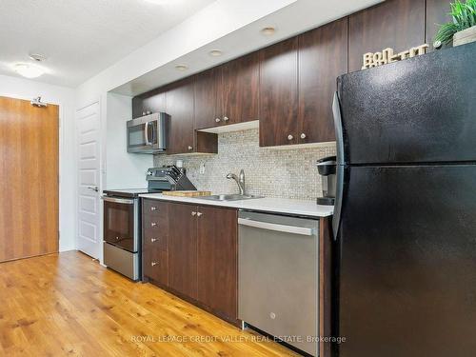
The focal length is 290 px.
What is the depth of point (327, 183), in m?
1.884
